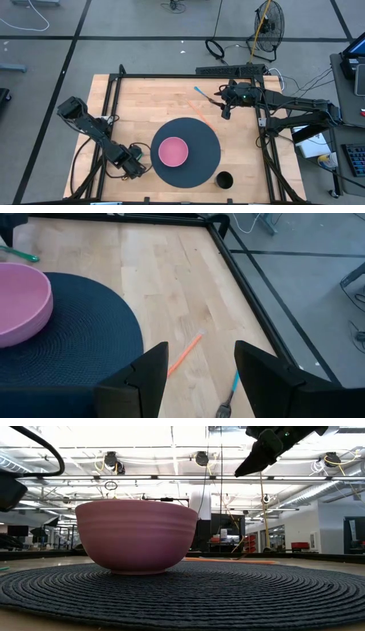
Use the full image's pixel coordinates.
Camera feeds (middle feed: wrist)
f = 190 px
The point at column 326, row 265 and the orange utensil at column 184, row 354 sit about 3034 millimetres from each other.
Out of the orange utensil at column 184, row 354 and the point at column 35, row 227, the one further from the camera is the point at column 35, row 227.
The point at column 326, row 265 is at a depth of 2513 millimetres.
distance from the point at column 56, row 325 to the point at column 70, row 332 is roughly 31 millimetres
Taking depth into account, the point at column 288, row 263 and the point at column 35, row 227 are 2615 millimetres apart.
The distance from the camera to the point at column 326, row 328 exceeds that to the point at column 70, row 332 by 1436 millimetres.
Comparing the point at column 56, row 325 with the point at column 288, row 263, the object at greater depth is the point at column 288, row 263.
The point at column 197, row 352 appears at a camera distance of 359 millimetres.
